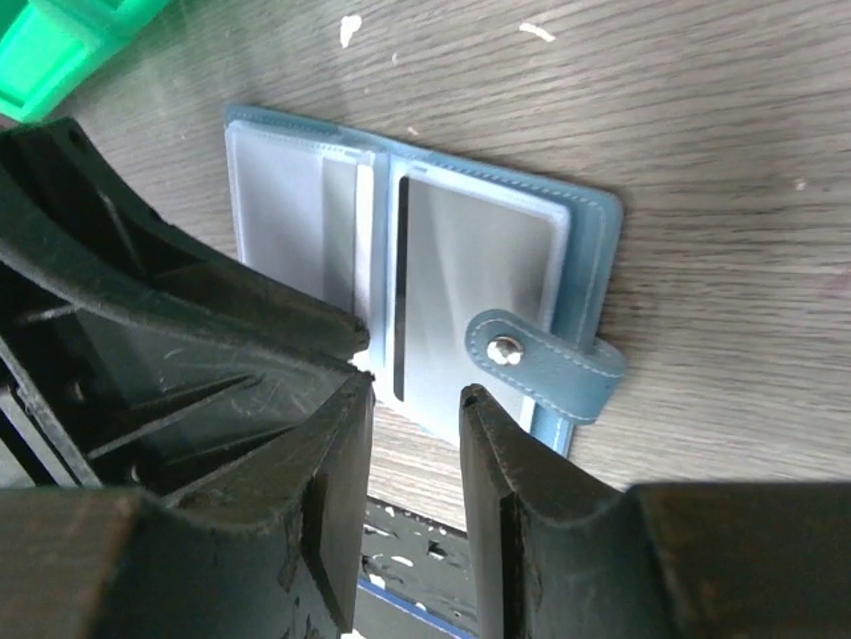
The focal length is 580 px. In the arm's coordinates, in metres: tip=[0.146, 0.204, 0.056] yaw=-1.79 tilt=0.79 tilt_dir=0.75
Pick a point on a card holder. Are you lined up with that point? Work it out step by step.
Card holder: at (458, 246)
Where the gripper would land if lowered vertically: (474, 356)
Error right in the picture ≈ -0.014 m
Error up in the picture ≈ 0.029 m
Picture right, in the arm's axes = (cos(yaw), sin(yaw)) = (cos(-1.79), sin(-1.79)) = (-0.217, -0.976)
Picture up, in the arm's axes = (-sin(yaw), cos(yaw)) = (0.976, -0.217)
Move = error right × picture right + error up × picture up = -0.014 × (-0.217, -0.976) + 0.029 × (0.976, -0.217) = (0.031, 0.007) m
Goal = tip + move = (0.146, 0.204) + (0.031, 0.007) = (0.177, 0.211) m
Length of the move = √(0.031² + 0.007²) = 0.032 m
Lined up (within 0.02 m)? 0.032 ≥ 0.02, so no
